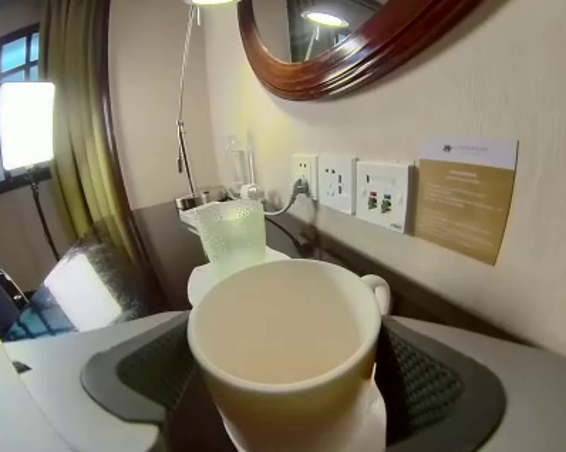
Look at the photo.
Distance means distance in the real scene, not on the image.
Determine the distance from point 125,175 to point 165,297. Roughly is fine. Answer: 1.19 m
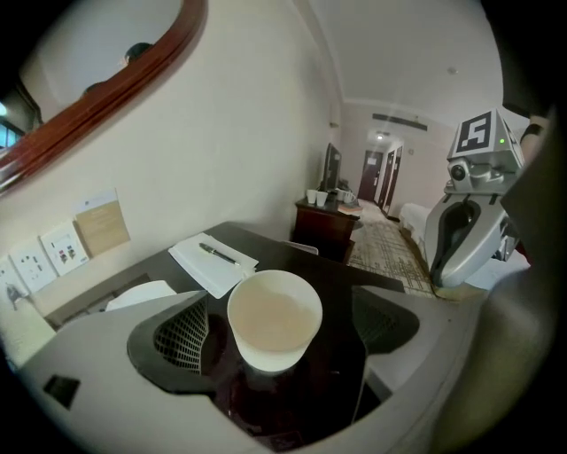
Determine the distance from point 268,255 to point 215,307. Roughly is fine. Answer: 0.16 m
